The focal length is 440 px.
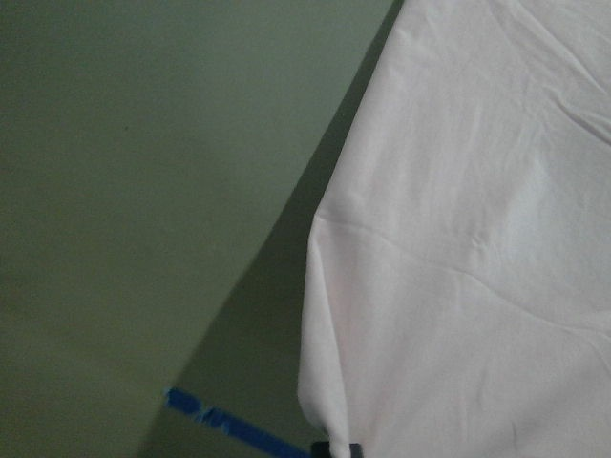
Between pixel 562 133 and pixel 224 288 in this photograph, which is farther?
pixel 562 133

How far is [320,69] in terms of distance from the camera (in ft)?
0.81

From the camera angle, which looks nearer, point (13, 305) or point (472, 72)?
point (13, 305)

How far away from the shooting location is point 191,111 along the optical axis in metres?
0.24

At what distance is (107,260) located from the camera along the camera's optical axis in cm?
23.1

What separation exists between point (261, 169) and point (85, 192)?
0.302 feet

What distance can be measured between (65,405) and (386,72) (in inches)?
9.65

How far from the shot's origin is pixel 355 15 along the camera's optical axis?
249 millimetres

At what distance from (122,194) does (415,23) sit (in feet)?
0.61

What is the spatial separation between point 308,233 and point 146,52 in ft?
0.43

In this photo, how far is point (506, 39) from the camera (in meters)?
0.26

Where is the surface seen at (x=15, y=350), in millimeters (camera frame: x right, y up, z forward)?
(-147, -60, 224)

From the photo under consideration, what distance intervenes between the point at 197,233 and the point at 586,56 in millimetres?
248

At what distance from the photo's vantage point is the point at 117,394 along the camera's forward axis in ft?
0.75

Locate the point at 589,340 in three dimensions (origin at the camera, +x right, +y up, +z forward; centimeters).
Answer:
(16.3, -6.2, 25.4)

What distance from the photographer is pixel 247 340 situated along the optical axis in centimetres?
23.6

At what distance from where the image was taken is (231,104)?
0.24m

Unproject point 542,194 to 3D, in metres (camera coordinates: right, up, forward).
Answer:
(0.136, 0.022, 0.255)

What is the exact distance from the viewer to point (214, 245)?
0.775ft

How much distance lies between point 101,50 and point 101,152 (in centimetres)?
5.5
